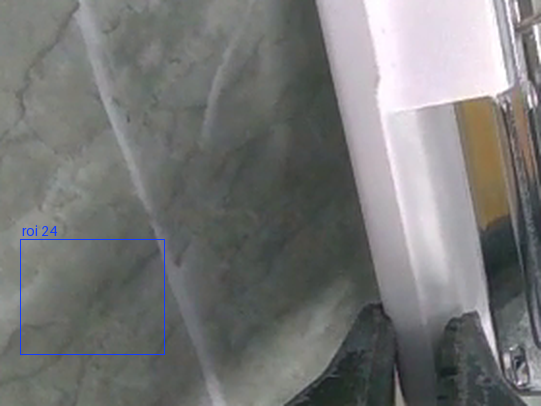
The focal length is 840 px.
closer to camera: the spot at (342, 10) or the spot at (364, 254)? spot at (342, 10)
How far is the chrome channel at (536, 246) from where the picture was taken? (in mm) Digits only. 136
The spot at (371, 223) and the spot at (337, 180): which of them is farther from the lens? spot at (337, 180)
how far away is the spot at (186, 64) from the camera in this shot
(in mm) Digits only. 142
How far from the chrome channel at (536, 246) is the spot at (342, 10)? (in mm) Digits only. 50
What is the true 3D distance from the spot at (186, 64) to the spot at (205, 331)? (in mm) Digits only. 46
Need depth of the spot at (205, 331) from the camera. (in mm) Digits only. 152
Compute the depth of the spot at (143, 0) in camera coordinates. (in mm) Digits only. 137
